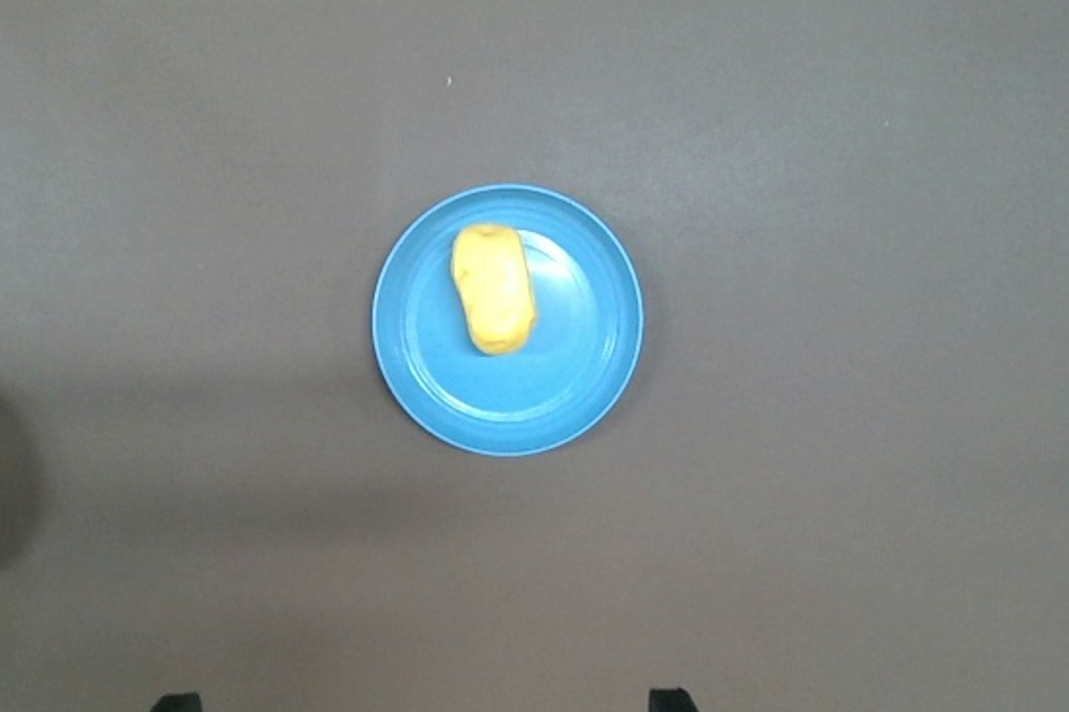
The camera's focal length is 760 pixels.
Operator: Would the plate at (525, 400) make it through a 10 cm-wide passage? (yes/no)
Robot: no
Operator: what is distance between the plate at (525, 400) and the yellow potato at (486, 260)
Tell me briefly.
Robot: Estimated: 11.8 cm.
Operator: Can you estimate how wide the yellow potato at (486, 260) actually is? Answer in a sentence.
Robot: My estimate is 4.8 cm.
Operator: Tell me how long the yellow potato at (486, 260) is, end to end. Tell me briefly.
Robot: Best guess, 8.9 cm.
